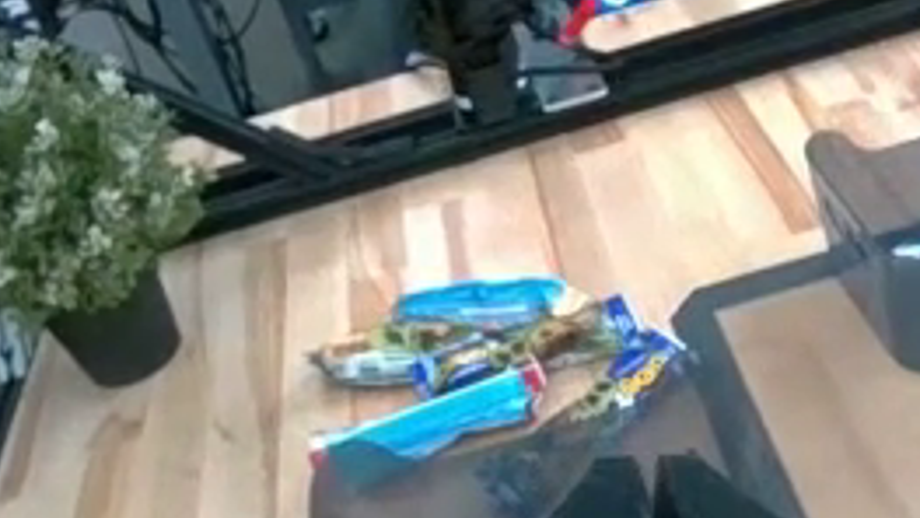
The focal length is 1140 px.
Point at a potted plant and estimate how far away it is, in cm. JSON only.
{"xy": [33, 201], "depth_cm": 60.9}
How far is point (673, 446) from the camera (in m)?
0.579
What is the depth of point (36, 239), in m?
0.619
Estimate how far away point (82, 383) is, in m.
0.753
